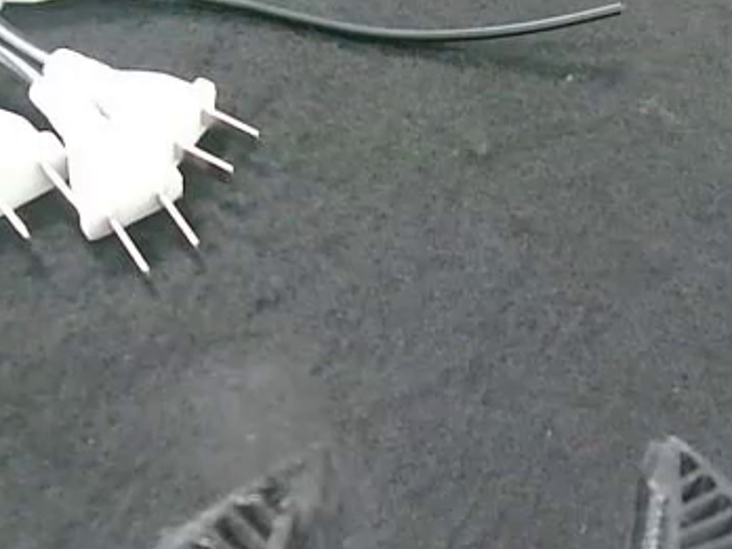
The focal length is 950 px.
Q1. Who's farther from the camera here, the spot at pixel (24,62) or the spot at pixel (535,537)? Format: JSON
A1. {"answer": "spot at pixel (24,62)"}

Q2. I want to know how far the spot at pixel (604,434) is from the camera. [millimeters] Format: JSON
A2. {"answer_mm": 208}

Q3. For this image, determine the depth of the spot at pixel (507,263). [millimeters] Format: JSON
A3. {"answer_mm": 228}

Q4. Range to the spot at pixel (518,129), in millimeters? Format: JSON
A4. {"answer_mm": 249}

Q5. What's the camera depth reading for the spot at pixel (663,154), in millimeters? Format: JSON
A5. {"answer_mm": 248}

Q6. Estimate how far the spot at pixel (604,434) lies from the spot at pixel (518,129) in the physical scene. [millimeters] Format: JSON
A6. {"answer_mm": 85}

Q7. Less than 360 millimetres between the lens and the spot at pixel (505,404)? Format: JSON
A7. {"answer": true}

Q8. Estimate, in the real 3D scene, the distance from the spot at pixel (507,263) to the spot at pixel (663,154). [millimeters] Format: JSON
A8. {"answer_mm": 56}

